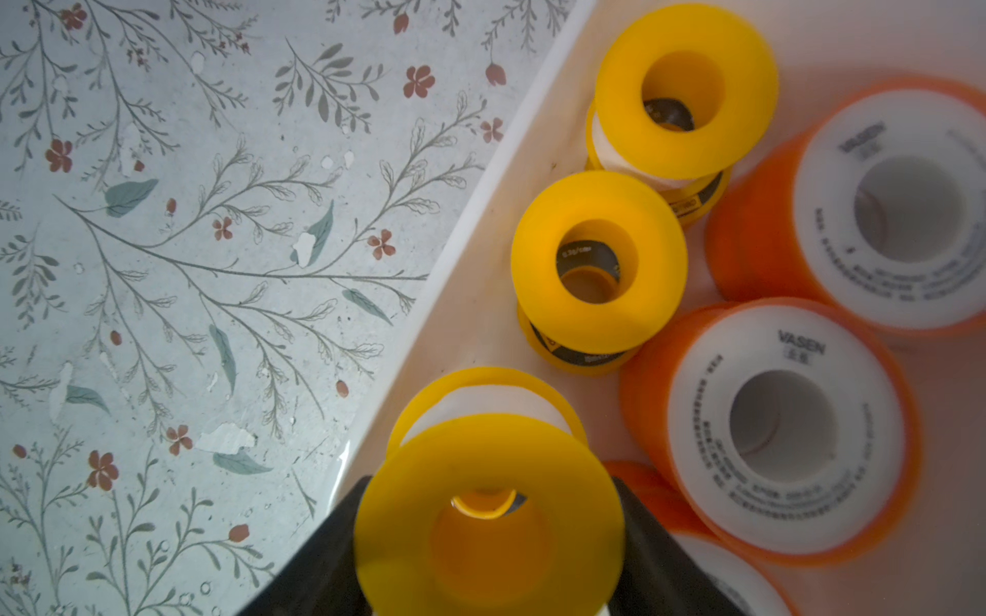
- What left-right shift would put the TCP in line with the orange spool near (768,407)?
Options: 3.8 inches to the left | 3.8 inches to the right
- 3.8 inches to the right
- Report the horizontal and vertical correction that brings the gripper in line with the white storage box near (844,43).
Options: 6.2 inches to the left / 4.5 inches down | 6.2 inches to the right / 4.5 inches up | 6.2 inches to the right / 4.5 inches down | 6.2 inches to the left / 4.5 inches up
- 6.2 inches to the right / 4.5 inches up
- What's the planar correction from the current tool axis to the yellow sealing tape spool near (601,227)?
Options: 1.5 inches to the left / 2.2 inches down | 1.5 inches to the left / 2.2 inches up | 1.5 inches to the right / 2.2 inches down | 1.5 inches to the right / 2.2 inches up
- 1.5 inches to the right / 2.2 inches up
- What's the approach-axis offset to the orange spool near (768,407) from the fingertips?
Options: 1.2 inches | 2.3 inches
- 1.2 inches
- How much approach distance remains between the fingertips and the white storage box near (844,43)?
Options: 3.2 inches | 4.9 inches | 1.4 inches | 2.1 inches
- 4.9 inches
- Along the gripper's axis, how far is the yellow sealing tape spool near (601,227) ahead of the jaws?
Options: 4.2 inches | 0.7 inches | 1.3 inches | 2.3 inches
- 2.3 inches
